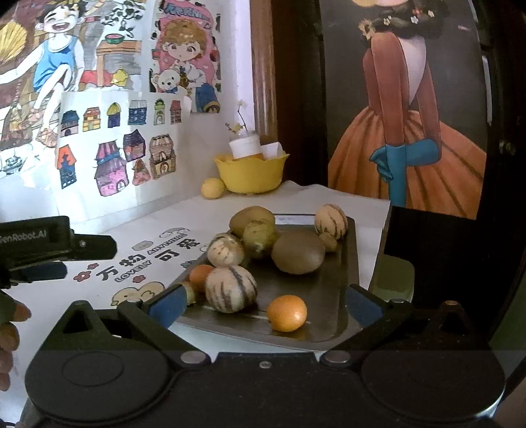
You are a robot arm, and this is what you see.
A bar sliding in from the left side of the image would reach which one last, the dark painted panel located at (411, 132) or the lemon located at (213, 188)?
the dark painted panel
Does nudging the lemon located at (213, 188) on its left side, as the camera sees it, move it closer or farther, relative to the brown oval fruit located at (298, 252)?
closer
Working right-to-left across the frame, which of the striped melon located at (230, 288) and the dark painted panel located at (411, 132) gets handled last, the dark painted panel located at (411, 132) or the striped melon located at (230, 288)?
the striped melon
